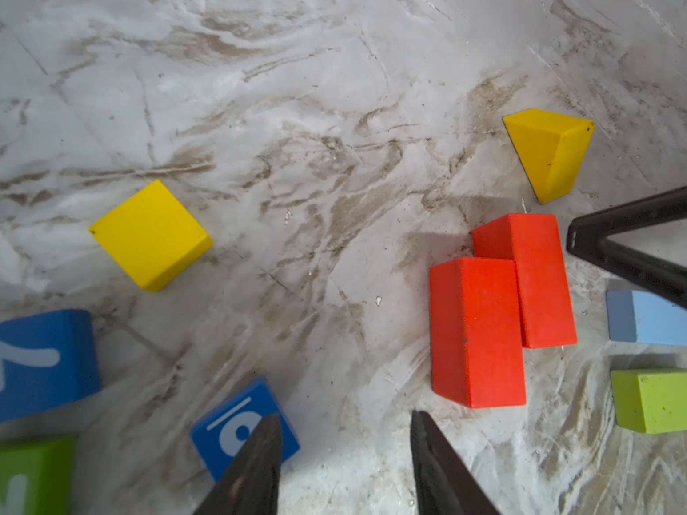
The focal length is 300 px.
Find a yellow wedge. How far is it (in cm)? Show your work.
Pixel: (548, 151)
Endpoints: (543, 111), (575, 181)
Span in pixels = √((575 − 543)² + (181 − 111)²) = 77 px
Actual span ≈ 4.6 cm
Depth = focal length × actual span ÷ span in pixels = 300 × 4.6 ÷ 77 = 17.9 cm
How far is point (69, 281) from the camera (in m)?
0.119
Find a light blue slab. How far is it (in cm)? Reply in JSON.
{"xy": [657, 320], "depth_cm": 18.0}
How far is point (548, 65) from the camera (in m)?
0.215
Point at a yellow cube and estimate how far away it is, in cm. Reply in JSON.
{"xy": [150, 236], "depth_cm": 11.6}
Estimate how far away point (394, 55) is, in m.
0.180
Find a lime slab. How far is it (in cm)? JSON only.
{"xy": [664, 400], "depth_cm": 17.0}
